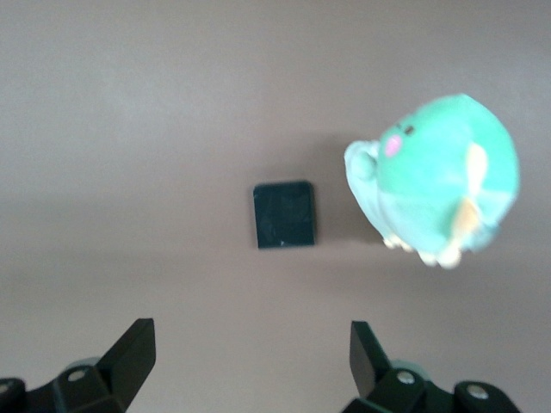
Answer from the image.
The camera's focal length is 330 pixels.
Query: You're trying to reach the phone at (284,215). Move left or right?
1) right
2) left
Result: 1)
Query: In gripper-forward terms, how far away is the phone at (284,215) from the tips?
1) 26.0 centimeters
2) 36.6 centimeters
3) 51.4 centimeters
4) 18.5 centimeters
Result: 1)
